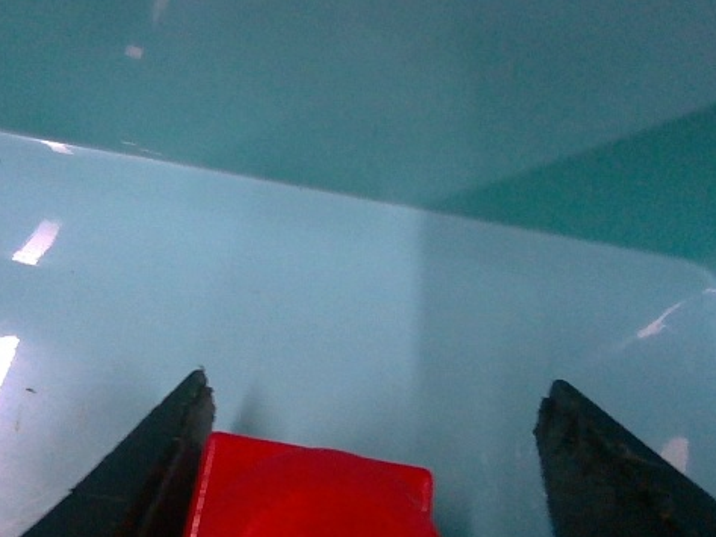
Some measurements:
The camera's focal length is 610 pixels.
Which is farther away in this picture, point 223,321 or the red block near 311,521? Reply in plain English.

Point 223,321 lies farther out.

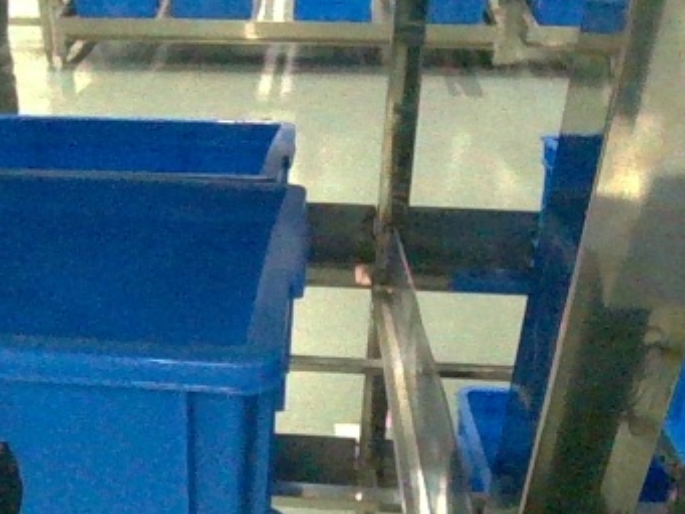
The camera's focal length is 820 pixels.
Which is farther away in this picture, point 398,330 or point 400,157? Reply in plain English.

Point 400,157 lies farther out.

